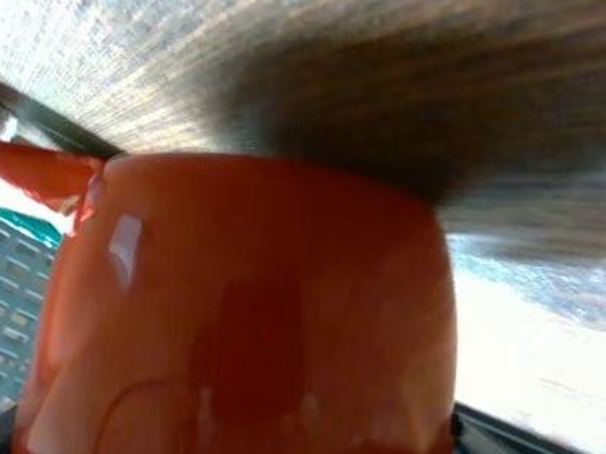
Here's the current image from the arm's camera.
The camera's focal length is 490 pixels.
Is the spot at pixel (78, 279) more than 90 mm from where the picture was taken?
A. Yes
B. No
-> B. No
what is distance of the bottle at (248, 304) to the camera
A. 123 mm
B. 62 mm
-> B. 62 mm
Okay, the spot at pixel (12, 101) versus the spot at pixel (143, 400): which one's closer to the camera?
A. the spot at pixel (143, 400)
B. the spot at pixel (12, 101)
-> A. the spot at pixel (143, 400)
